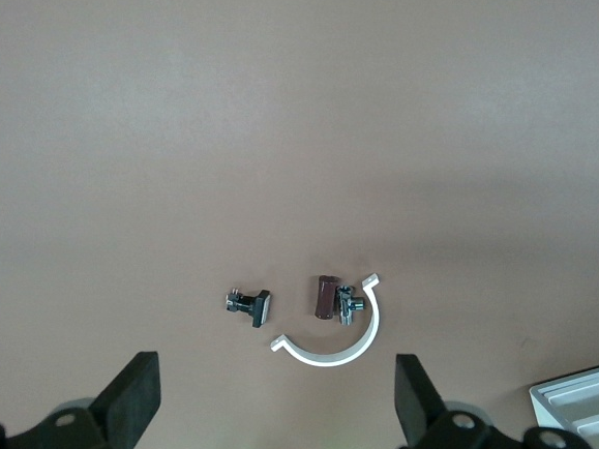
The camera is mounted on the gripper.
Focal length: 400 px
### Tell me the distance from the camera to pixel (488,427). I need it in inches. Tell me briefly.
Around 4.0 inches.

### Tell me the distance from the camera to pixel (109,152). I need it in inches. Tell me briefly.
Around 23.2 inches.

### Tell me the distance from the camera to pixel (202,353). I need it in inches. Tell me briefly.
Around 25.8 inches.

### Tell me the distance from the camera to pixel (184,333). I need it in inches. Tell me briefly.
Around 25.5 inches.

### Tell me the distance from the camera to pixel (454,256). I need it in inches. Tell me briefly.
Around 24.1 inches.

